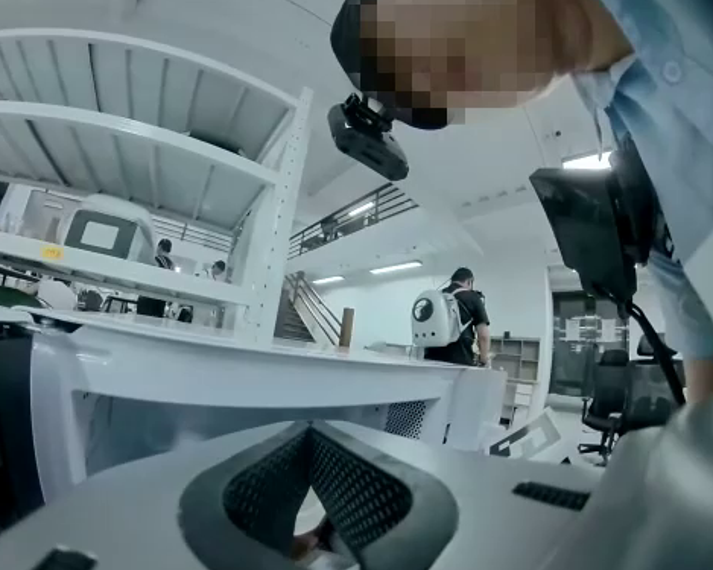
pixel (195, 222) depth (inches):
39.3
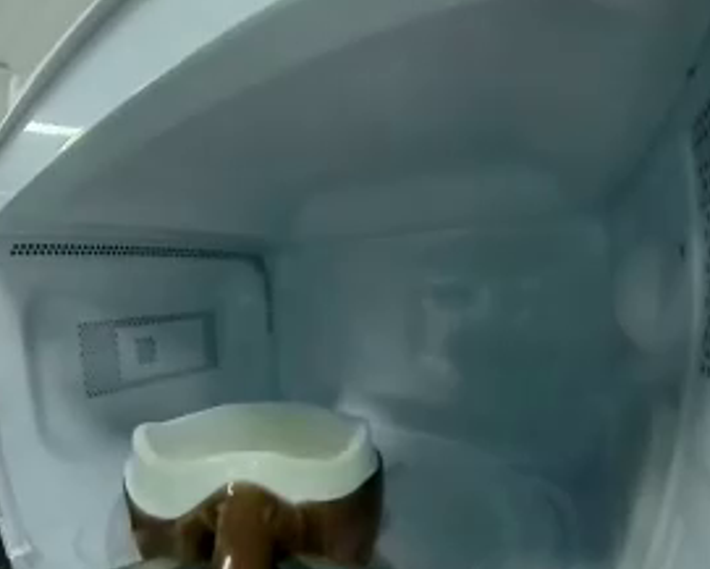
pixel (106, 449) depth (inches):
8.7
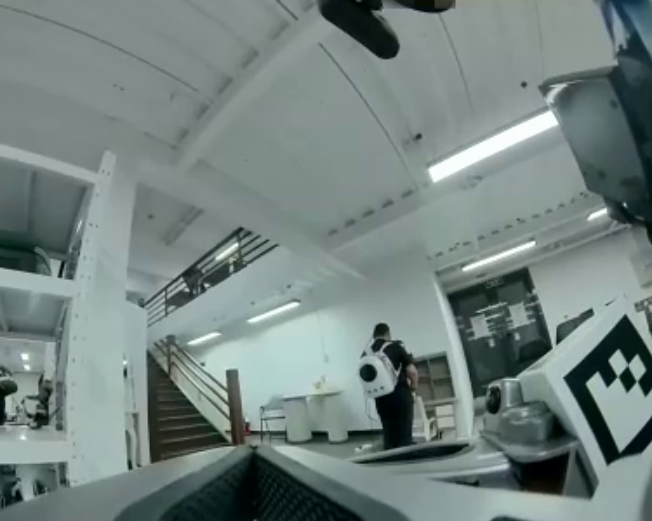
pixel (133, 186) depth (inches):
49.5
